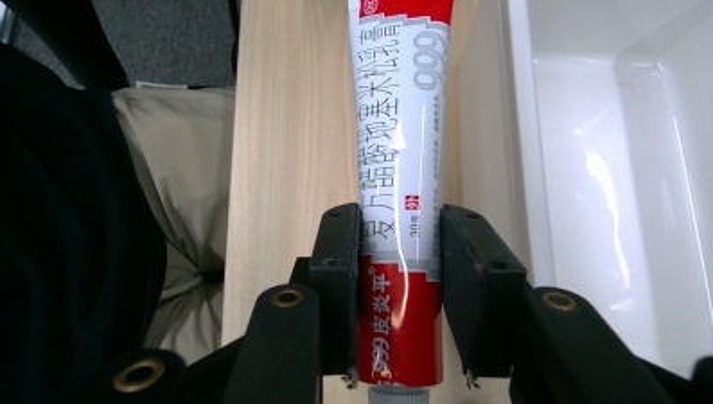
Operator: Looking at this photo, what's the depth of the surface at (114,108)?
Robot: The camera is 35.7 centimetres from the surface at (114,108).
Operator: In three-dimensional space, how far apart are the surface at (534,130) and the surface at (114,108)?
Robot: Roughly 36.4 centimetres.
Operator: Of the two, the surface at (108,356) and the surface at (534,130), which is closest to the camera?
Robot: The surface at (534,130).
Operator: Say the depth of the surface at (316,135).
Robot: About 27.9 centimetres.
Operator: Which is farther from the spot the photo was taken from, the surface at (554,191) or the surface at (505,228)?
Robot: My answer is the surface at (554,191).
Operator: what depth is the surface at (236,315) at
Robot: 24.6 centimetres from the camera.
